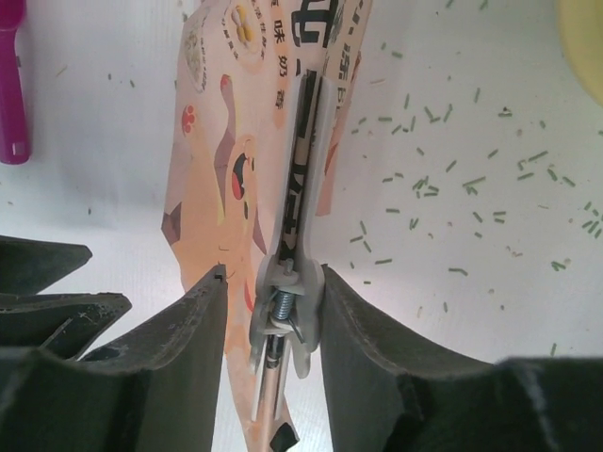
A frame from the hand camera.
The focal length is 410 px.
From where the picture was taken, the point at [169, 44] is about 12 in away.
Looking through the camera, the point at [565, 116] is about 10 in away.
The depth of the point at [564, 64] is 10 in.
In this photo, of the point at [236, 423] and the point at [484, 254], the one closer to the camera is the point at [484, 254].
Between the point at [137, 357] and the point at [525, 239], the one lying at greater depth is the point at [525, 239].
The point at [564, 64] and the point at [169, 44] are 11 in apart.
